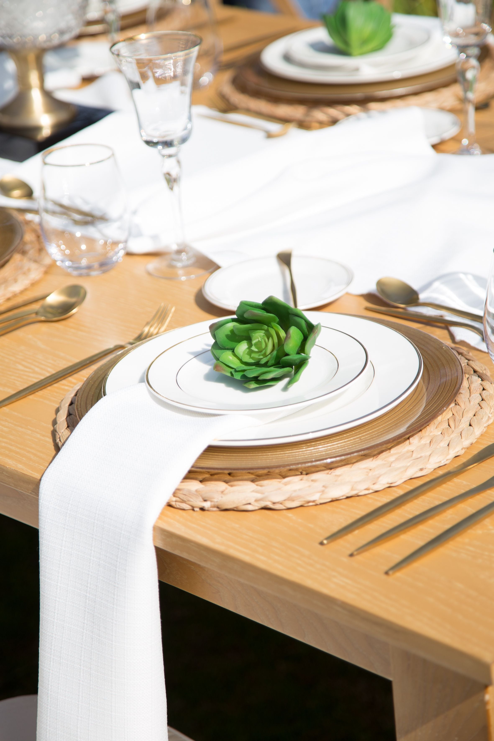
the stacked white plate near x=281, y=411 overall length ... 25.7cm
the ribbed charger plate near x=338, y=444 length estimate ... 30.0cm
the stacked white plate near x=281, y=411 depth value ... 90.7cm
